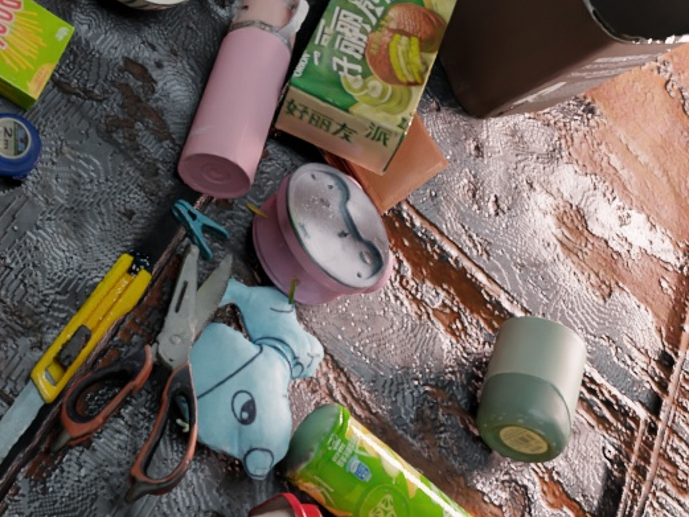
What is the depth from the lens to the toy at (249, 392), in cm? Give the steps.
Opposite edges: (278, 289), (217, 451)
Actual span across the view: about 13.7 cm
Span in the image = sqrt((278 - 217)^2 + (451 - 289)^2) = 173 px
Focal length: about 1210 px
Distance from the camera = focal length * actual span / span in the image = 1210 * 13.7 / 173 = 95.8 cm
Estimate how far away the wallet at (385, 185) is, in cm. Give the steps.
Opposite edges: (338, 168), (420, 117)
Actual span across the view: about 9.3 cm
Span in the image = sqrt((420 - 338)^2 + (168 - 117)^2) = 97 px
Distance from the camera = focal length * actual span / span in the image = 1210 * 9.3 / 97 = 116.0 cm
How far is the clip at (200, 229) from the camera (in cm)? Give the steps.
Opposite edges: (177, 200), (224, 239)
Actual span across the view: about 5.2 cm
Span in the image = sqrt((224 - 177)^2 + (239 - 200)^2) = 61 px
Distance from the camera = focal length * actual span / span in the image = 1210 * 5.2 / 61 = 103.1 cm
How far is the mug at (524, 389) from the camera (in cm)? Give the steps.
Opposite edges: (543, 318), (515, 460)
Actual span across the view: about 13.0 cm
Span in the image = sqrt((543 - 515)^2 + (460 - 318)^2) = 145 px
Distance from the camera = focal length * actual span / span in the image = 1210 * 13.0 / 145 = 108.5 cm
